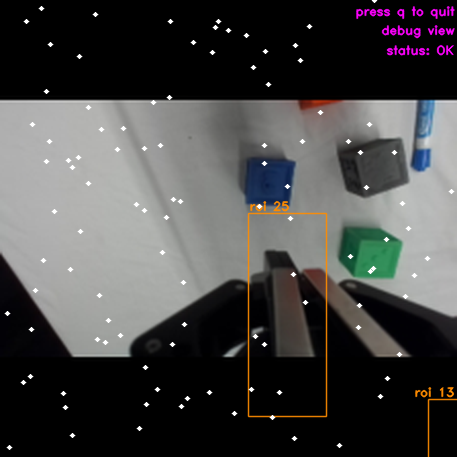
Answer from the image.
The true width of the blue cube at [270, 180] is 6 cm.
